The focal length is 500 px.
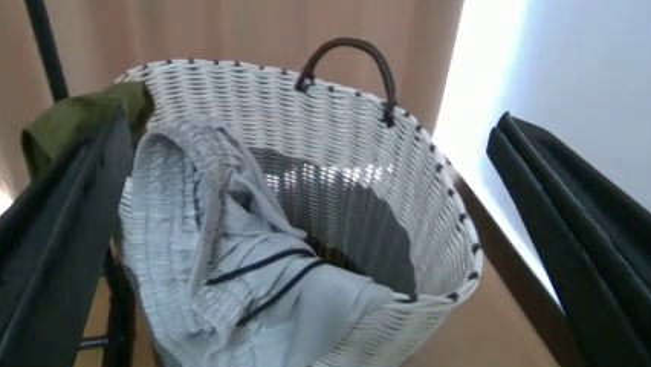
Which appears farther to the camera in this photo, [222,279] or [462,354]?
[462,354]

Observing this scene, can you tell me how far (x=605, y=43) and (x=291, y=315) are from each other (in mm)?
627

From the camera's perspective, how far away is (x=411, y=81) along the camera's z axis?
110.3 centimetres

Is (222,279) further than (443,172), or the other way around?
(443,172)

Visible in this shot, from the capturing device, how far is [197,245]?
0.359 metres

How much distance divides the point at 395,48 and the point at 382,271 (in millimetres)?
531

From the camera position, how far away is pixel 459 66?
3.404ft

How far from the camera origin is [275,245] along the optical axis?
39.3 centimetres

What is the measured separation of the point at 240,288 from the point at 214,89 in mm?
399

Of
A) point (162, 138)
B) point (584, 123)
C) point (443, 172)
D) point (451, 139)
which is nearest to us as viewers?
point (162, 138)

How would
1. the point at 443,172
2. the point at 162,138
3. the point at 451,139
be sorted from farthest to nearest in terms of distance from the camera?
1. the point at 451,139
2. the point at 443,172
3. the point at 162,138

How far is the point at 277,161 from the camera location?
0.749 m

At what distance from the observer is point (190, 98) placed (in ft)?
2.310

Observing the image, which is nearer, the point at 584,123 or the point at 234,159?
the point at 234,159

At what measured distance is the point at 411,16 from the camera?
98.9 centimetres

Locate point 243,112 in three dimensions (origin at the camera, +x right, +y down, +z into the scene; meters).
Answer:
(-0.120, -0.104, 0.712)

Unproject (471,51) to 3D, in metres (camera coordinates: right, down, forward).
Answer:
(0.289, -0.264, 0.999)

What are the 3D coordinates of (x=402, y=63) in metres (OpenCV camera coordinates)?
(0.163, -0.258, 1.064)

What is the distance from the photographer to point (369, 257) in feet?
2.376

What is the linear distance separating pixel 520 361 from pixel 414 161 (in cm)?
46.5

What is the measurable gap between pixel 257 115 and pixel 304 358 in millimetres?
391

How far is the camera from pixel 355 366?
1.407ft
